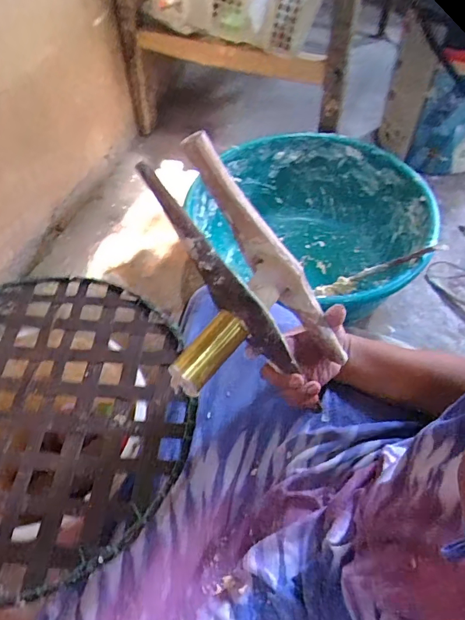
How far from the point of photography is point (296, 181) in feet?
3.254

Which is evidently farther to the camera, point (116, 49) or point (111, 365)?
point (116, 49)

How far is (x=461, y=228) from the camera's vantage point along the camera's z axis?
100.6 centimetres

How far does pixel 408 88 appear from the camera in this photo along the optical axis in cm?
101.0

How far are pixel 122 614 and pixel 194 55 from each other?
3.314ft

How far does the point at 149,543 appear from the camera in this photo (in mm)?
471

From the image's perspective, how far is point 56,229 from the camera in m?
0.983

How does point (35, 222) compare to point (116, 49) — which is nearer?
point (35, 222)

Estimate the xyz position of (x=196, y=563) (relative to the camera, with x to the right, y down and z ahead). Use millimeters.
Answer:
(-39, 276, 495)

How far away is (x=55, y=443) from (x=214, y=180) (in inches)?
12.48

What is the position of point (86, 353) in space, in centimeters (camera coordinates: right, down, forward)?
(-17.1, 5.1, 53.4)

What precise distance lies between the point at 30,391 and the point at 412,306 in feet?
2.216

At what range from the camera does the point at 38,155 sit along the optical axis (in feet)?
2.792

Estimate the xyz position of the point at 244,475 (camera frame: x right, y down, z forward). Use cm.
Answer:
(1.4, 19.4, 53.1)

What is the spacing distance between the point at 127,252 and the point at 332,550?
73.0cm

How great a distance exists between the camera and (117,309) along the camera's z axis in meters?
0.565

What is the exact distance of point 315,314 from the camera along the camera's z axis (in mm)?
461

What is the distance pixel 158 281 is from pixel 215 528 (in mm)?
516

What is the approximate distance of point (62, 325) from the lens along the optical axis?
0.558 meters

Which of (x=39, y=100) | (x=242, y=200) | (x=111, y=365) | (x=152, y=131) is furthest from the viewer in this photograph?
(x=152, y=131)

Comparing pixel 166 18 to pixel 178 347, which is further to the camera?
pixel 166 18

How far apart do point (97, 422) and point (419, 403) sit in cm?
37.0

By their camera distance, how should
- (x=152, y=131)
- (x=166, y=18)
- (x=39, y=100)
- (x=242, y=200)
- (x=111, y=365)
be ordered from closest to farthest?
(x=242, y=200), (x=111, y=365), (x=39, y=100), (x=166, y=18), (x=152, y=131)
